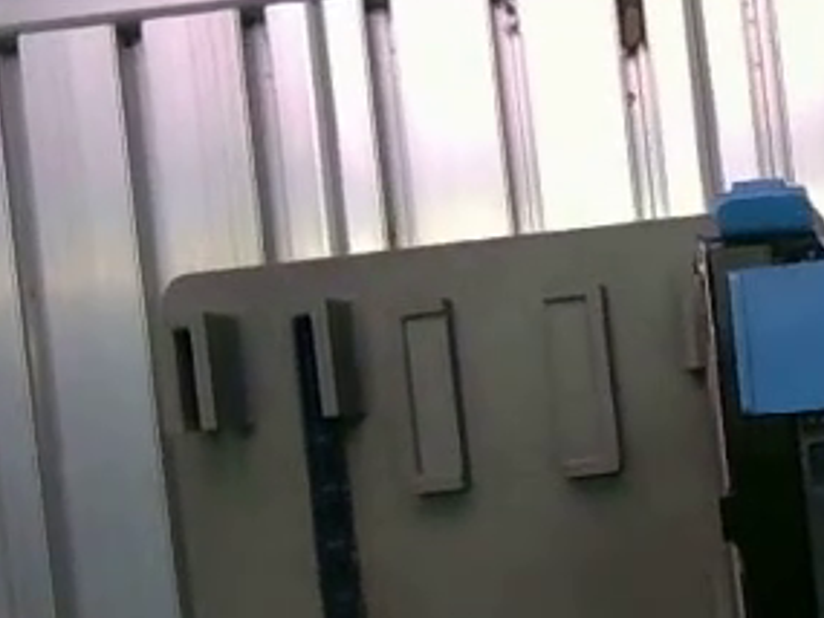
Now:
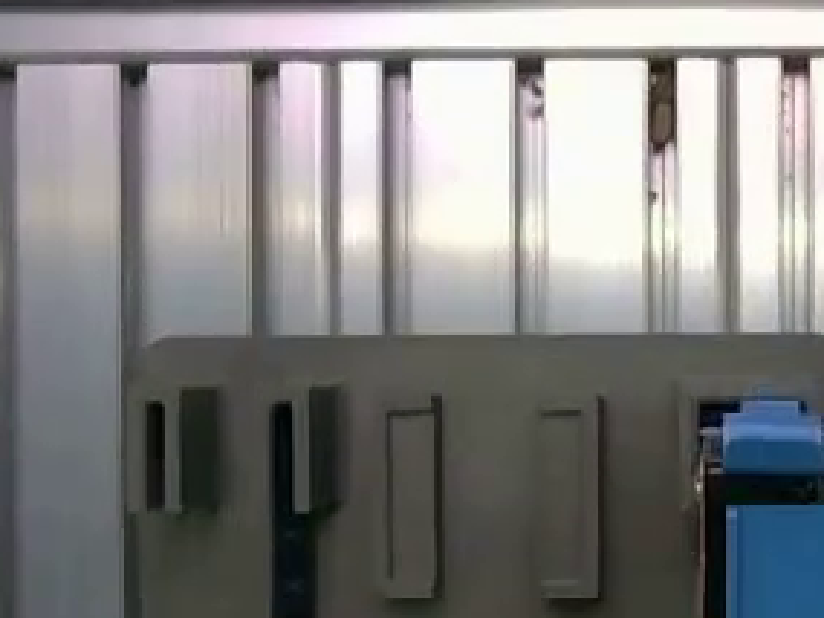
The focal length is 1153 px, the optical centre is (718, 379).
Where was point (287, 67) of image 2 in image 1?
[272, 11]
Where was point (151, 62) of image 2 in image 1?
[144, 19]
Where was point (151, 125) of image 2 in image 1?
[150, 79]
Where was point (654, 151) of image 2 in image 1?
[628, 55]
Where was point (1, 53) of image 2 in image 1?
[1, 26]
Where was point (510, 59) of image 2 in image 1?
out of view
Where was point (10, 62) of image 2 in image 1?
[10, 34]
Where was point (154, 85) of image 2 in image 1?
[149, 41]
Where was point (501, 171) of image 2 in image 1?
[485, 86]
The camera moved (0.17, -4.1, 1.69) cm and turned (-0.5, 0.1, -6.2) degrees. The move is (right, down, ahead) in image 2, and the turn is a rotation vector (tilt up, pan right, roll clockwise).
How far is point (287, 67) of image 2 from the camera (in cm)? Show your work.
Same point in image 1: (272, 11)
Lens distortion: small
Without the rotation = (272, 11) rotated by (0.5, -0.1, 6.2) degrees = (311, -47)
Disparity in y = -47 - 67 = -114 px
Pixels from centre = -47 - 379 = -426 px
Depth = (focal length × move down - pixels from centre × move ahead) / disparity = (1153 × (-4.1) - (-426) × 1.69) / (-114) = (-4727.3 - (-719.94)) / (-114) = -4007.36 / (-114) = 35.2 cm
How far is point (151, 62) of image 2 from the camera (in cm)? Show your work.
Same point in image 1: (144, 19)
Lens distortion: small
Without the rotation = (144, 19) rotated by (0.5, -0.1, 6.2) degrees = (183, -53)
Disparity in y = -53 - 62 = -115 px
Pixels from centre = -53 - 379 = -432 px
Depth = (focal length × move down - pixels from centre × move ahead) / disparity = (1153 × (-4.1) - (-432) × 1.69) / (-115) = (-4727.3 - (-730.08)) / (-115) = -3997.22 / (-115) = 34.8 cm
